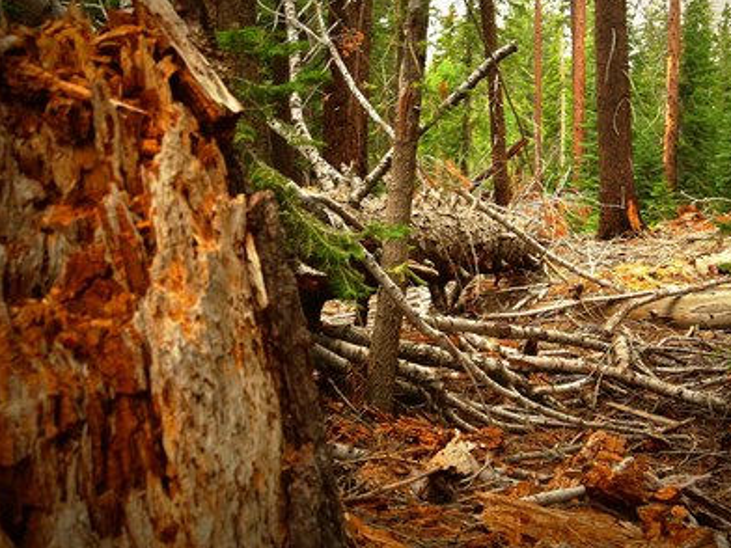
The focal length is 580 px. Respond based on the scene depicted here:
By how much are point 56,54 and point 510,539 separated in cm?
225

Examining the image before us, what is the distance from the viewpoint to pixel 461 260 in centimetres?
594

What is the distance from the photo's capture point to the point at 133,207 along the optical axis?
161 cm

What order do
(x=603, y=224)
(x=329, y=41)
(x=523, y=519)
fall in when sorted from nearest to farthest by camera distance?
(x=523, y=519), (x=329, y=41), (x=603, y=224)

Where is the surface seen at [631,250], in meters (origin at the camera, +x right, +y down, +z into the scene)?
(4.21, -0.36, 8.65)

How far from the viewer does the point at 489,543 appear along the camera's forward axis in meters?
2.27

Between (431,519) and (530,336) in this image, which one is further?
(530,336)

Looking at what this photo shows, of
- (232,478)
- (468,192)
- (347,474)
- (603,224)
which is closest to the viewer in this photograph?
(232,478)

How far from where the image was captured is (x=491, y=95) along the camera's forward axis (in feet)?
12.3

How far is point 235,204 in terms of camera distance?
1631 mm

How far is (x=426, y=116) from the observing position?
3683 mm

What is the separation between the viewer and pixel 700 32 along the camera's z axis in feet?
74.3

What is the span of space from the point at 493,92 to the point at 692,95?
2312cm

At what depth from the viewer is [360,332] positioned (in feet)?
13.7

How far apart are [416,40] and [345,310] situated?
4558 mm

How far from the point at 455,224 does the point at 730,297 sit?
277 cm

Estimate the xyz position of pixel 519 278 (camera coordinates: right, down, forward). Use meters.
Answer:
(2.07, 0.06, 7.52)

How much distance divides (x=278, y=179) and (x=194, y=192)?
1.19m

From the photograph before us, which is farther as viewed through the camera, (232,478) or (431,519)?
(431,519)

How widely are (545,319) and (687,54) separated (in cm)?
2217

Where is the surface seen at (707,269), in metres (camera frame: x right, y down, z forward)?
(4.31, -0.05, 6.76)

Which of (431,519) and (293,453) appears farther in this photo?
(431,519)

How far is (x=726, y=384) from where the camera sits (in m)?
3.84
